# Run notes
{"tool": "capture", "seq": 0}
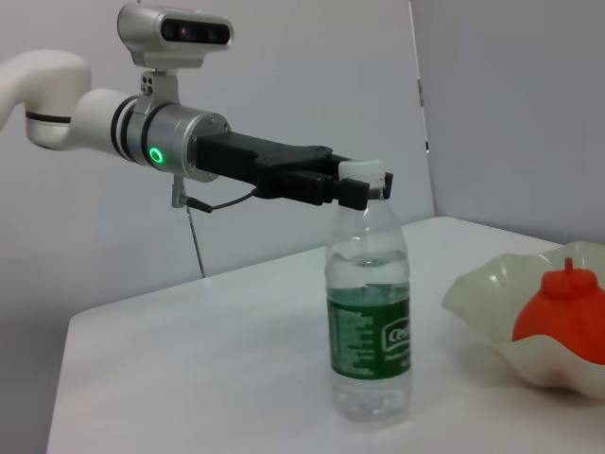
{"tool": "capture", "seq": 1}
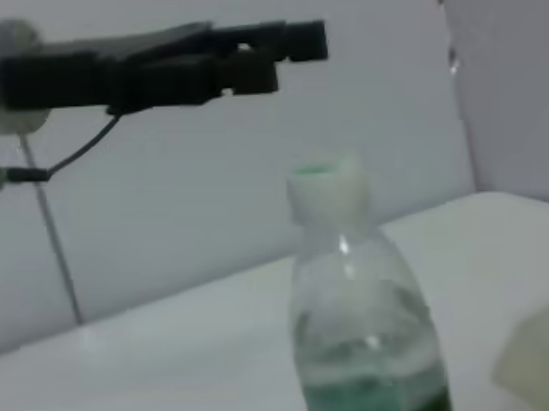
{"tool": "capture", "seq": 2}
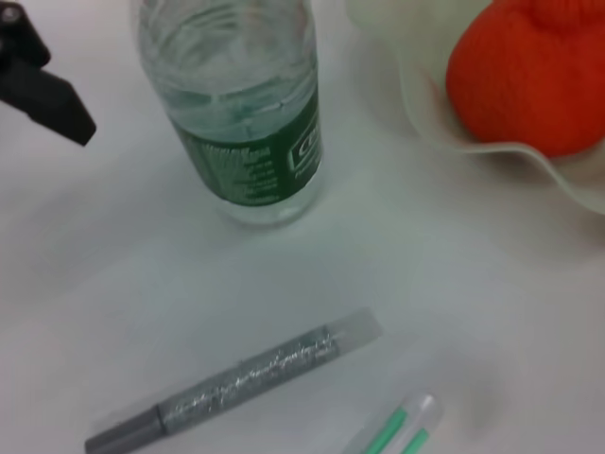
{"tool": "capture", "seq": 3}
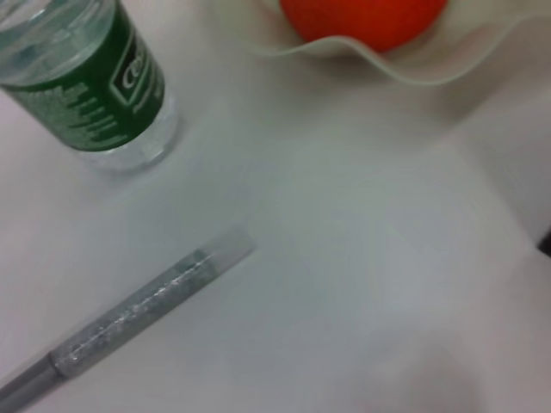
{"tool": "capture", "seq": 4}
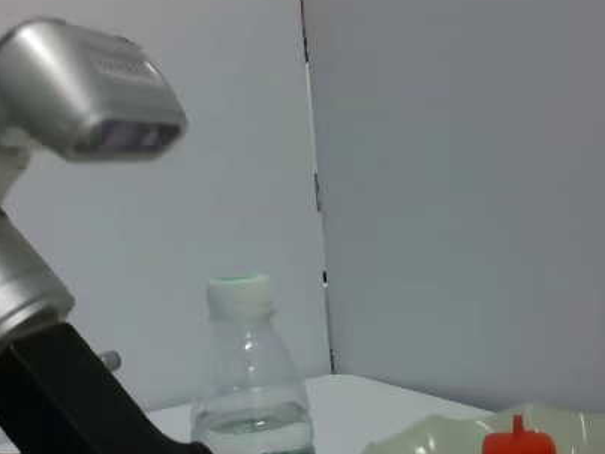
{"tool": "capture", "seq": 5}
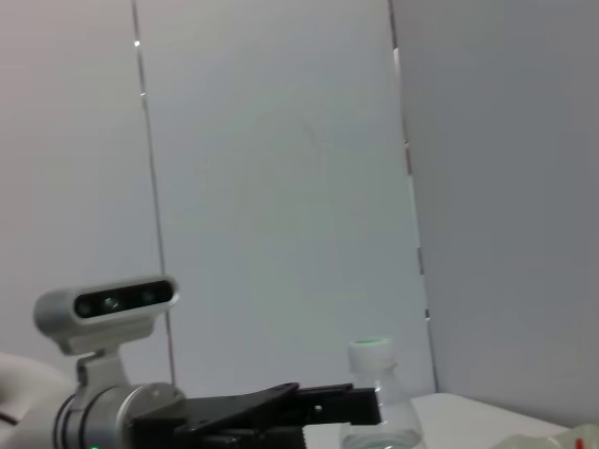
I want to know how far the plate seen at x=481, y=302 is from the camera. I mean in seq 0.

about 49.2 centimeters

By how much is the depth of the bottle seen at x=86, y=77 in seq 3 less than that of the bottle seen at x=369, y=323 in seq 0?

19.6 centimeters

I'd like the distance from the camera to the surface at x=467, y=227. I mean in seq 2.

about 27.0 centimeters

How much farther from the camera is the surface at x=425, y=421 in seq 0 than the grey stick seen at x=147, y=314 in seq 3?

17.6 centimeters

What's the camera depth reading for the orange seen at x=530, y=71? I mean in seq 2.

about 24.0 centimeters

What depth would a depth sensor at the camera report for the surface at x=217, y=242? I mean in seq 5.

about 90.4 centimeters

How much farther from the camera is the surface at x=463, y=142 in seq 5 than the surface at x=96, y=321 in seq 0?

15.5 centimeters

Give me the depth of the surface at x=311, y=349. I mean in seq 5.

about 94.7 centimeters

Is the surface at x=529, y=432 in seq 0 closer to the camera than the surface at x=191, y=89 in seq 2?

nope

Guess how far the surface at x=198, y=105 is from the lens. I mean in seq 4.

about 93.7 centimeters

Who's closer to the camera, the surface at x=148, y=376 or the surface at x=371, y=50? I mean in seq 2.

the surface at x=148, y=376

